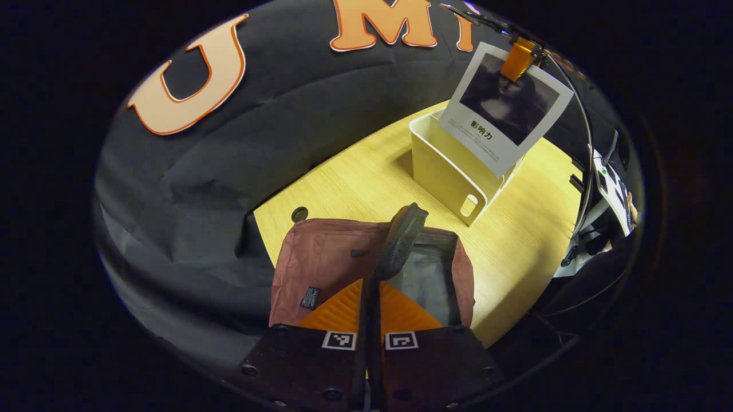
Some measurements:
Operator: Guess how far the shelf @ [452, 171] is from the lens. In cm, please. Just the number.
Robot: 34.0
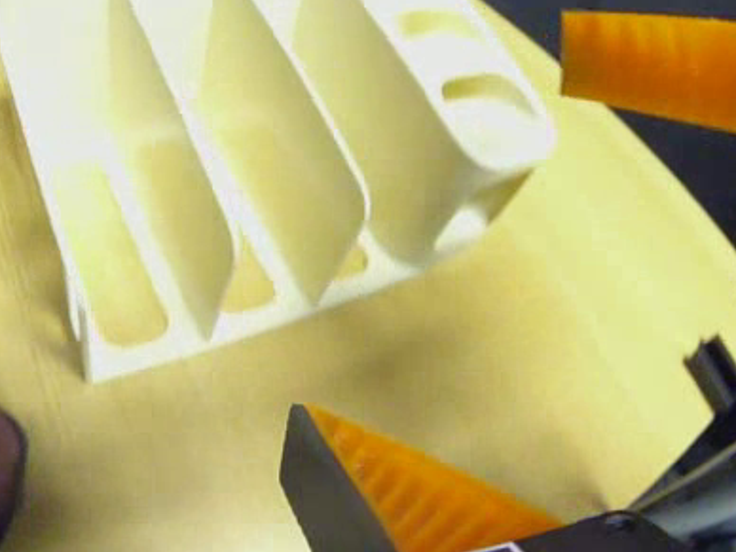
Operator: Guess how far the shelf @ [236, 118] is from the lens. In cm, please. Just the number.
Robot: 47.6
